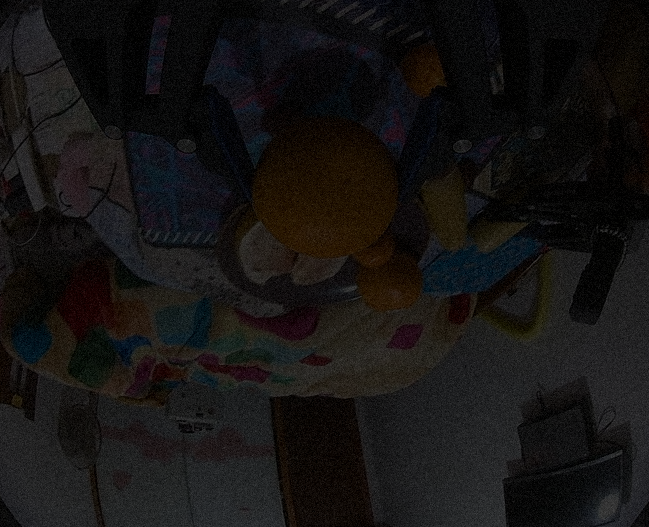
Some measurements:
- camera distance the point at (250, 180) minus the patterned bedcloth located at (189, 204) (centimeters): -8.5
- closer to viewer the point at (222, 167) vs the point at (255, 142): point at (222, 167)
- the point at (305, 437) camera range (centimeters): 219.9
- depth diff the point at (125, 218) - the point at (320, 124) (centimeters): 23.9
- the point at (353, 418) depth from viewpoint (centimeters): 246.7
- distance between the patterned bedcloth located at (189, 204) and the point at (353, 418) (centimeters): 285.5
